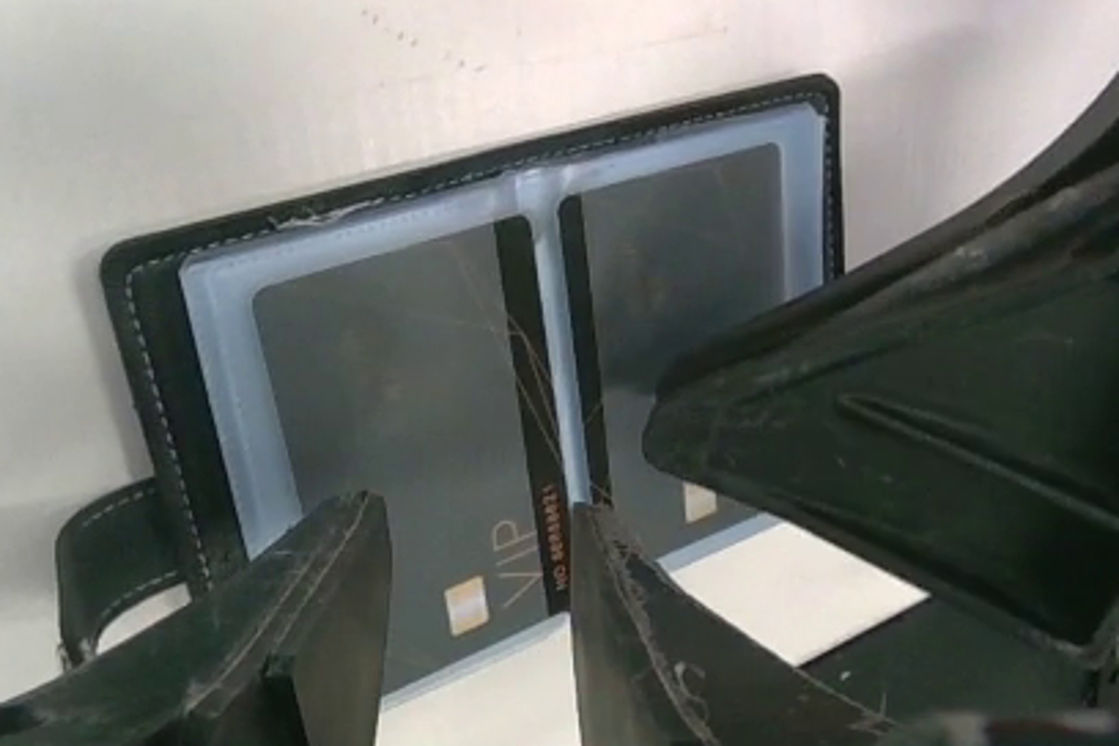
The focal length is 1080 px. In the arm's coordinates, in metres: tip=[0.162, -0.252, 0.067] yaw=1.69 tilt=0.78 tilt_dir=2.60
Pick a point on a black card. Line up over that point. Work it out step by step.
Black card: pixel (404, 357)
Where the gripper would land: (338, 417)
Error right in the image ≈ 0.013 m
Error up in the image ≈ 0.009 m
Image right, in the arm's axes = (cos(yaw), sin(yaw)) = (cos(1.69), sin(1.69)) = (-0.119, 0.993)
Image up, in the arm's axes = (-sin(yaw), cos(yaw)) = (-0.993, -0.119)
Move = error right × image right + error up × image up = 0.013 × (-0.119, 0.993) + 0.009 × (-0.993, -0.119) = (-0.010, 0.012) m
New position = tip + move = (0.162, -0.252) + (-0.010, 0.012) = (0.152, -0.240) m
Distance to move = √((-0.010)² + 0.012²) = 0.016 m
Lined up to begin with (within 0.02 m)? 0.016 < 0.02, so yes
